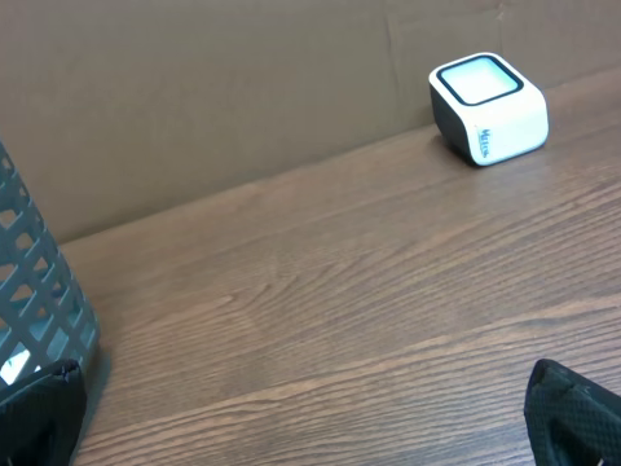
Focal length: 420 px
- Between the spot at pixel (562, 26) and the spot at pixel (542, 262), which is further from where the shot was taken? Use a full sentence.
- Of the spot at pixel (542, 262) and the spot at pixel (562, 26), the one with the larger depth is the spot at pixel (562, 26).
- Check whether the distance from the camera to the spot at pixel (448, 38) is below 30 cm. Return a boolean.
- false
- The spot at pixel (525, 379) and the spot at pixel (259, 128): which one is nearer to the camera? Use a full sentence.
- Of the spot at pixel (525, 379) and the spot at pixel (259, 128), the one in front from the camera's view is the spot at pixel (525, 379).
